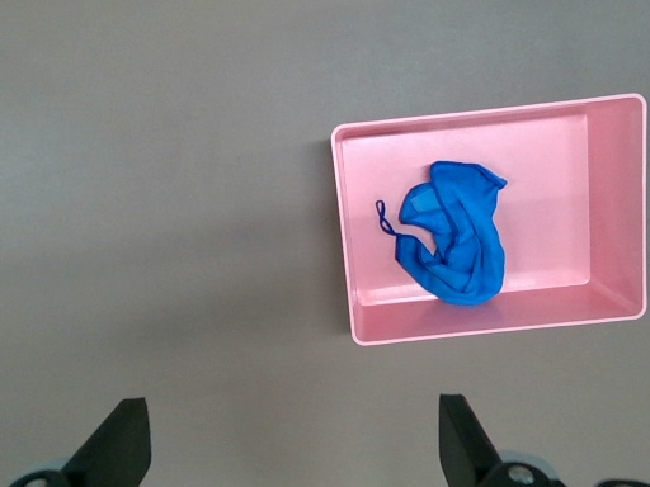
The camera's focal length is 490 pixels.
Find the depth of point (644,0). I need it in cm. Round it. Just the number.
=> 56
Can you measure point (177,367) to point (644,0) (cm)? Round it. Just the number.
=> 74
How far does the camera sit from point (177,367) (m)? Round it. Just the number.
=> 0.67
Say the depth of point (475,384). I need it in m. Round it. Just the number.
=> 0.66
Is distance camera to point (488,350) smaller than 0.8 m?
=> yes
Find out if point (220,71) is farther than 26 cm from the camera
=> yes
